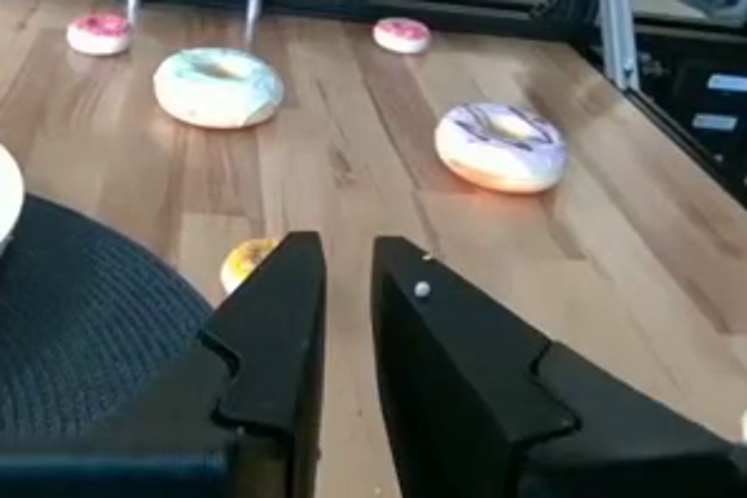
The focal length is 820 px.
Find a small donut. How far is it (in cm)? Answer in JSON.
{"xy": [99, 31], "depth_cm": 61.6}
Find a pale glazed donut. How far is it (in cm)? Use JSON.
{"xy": [501, 149], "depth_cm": 49.3}
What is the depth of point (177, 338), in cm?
34.5
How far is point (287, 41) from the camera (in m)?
0.69
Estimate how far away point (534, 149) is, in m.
0.49
